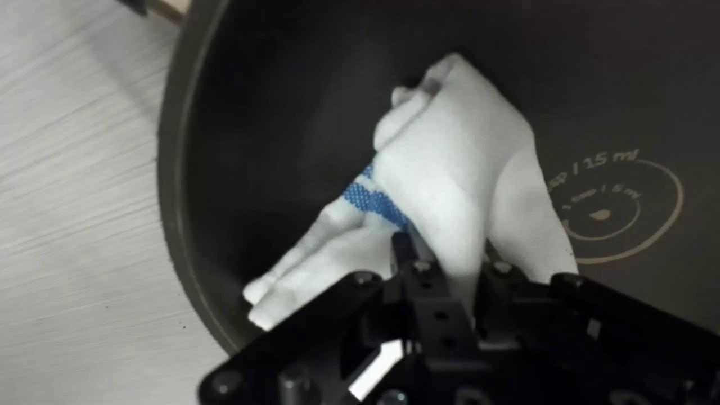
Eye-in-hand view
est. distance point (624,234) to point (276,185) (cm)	15.2
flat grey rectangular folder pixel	not in this picture
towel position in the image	(449,146)
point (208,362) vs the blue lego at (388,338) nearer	not found
